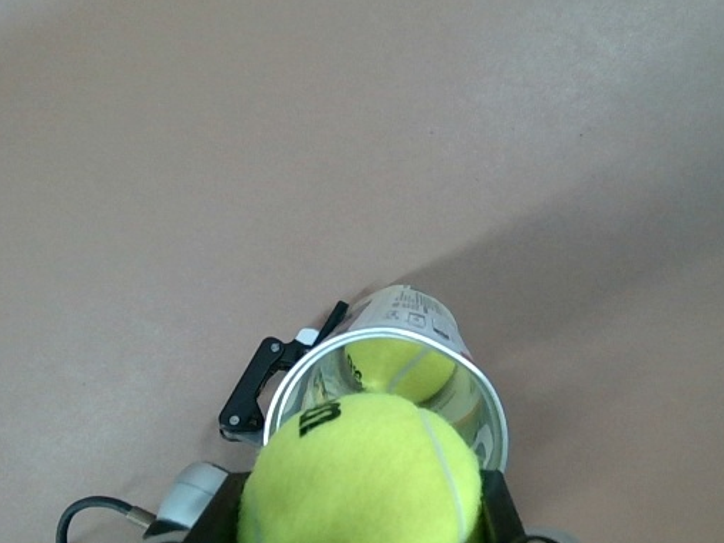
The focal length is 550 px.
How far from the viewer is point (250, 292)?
1.230ft

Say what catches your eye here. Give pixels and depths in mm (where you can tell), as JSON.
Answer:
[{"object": "tennis ball", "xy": [359, 509], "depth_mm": 116}, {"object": "clear can", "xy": [396, 386]}]

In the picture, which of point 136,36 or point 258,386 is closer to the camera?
point 258,386

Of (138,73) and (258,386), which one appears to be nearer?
(258,386)

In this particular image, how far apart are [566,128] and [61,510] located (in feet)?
1.429

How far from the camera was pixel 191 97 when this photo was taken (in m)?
0.372

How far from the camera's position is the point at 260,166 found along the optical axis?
0.371 metres

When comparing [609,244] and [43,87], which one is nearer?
[609,244]

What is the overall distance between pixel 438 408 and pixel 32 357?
0.940 ft

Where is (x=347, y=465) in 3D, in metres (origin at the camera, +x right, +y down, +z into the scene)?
(-0.003, 0.043, 0.122)

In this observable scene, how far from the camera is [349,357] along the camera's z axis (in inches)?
11.26

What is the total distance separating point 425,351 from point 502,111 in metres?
0.171

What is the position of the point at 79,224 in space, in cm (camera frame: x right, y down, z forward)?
(-18.8, -3.1, 38.2)

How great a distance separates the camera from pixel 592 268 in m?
0.355

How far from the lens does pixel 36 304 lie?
0.388 m

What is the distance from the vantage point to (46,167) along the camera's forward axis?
15.01 inches

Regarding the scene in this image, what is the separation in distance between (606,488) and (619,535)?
3.5 centimetres

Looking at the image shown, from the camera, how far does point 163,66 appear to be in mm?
373
